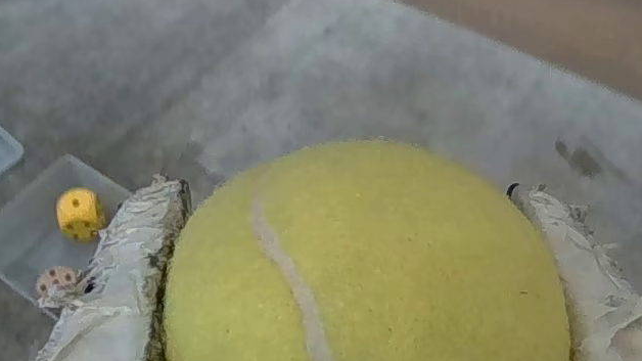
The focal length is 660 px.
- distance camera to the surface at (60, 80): 41.7 inches.
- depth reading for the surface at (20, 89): 41.3 inches.
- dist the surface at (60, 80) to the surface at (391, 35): 21.3 inches.
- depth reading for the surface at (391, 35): 43.8 inches.
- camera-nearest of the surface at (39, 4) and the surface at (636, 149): The surface at (636, 149).
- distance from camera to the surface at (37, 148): 38.0 inches.
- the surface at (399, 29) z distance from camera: 44.2 inches.
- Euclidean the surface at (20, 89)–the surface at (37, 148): 5.6 inches.
